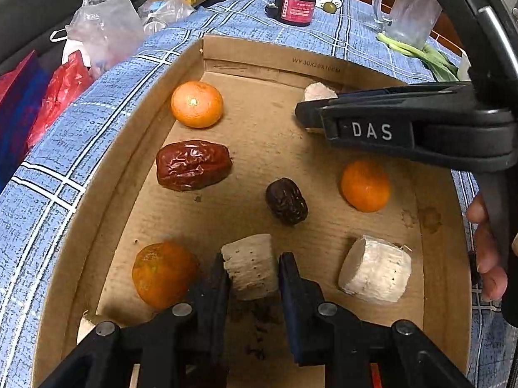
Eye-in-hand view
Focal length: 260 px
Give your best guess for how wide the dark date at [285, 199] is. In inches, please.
Approximately 0.7 inches
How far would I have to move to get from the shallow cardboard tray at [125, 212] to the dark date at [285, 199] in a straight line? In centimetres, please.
Approximately 9.2 centimetres
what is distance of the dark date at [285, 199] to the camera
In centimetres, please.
Approximately 13.6 centimetres
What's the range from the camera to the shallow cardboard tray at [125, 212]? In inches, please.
Approximately 5.3 inches
